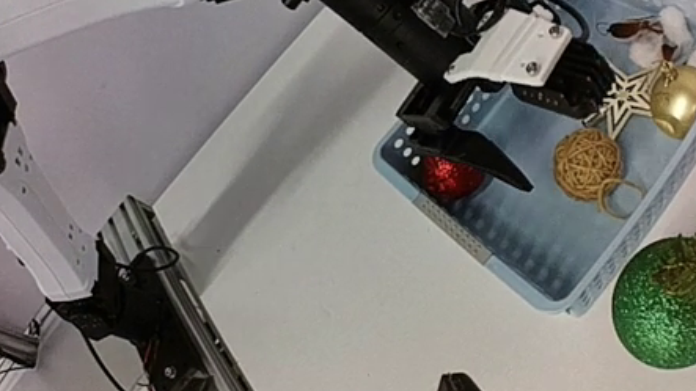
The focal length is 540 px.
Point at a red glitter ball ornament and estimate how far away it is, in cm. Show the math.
Pixel: (448, 181)
Endpoints: (422, 173), (475, 189)
Apparent size = sqrt((475 - 422)^2 + (189 - 173)^2) = 55 px
True size ≈ 4.8 cm
Distance = focal length * true size / apparent size = 540 * 4.8 / 55 = 47.1 cm
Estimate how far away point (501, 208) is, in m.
0.440
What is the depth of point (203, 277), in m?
0.603
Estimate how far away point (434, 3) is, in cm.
30.7
